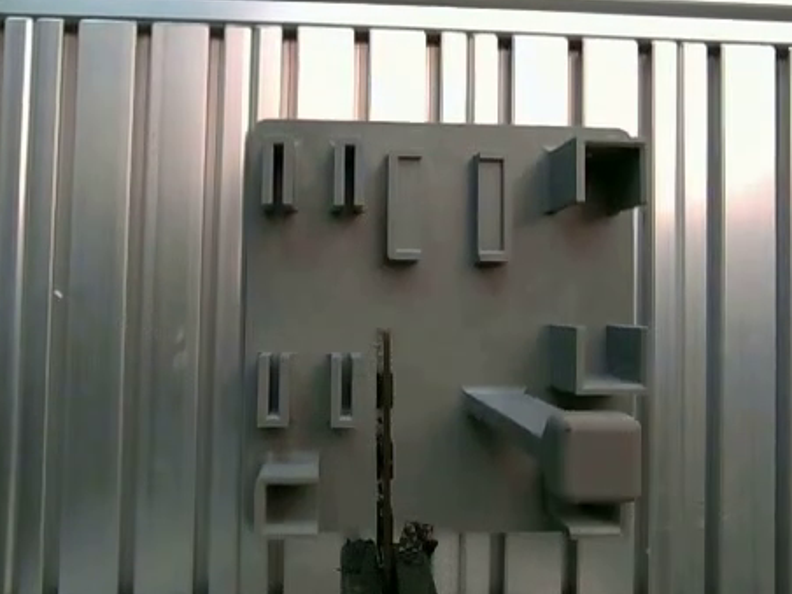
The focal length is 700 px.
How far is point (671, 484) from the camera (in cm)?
37.5
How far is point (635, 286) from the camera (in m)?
0.377
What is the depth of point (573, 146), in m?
0.338
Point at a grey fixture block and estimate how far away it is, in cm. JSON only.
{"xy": [587, 368], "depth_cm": 36.5}
